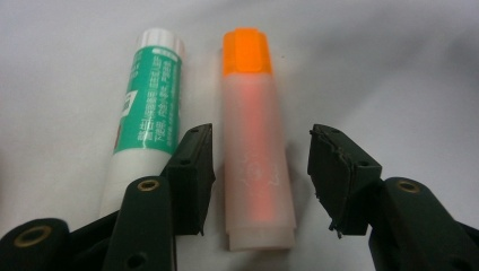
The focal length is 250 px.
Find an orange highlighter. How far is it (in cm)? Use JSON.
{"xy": [257, 153], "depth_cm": 10.0}
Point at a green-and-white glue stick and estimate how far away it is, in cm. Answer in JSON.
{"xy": [150, 102], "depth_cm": 10.0}
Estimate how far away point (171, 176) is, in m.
0.069
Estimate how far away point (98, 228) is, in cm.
6.0
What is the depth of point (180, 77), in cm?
12.2
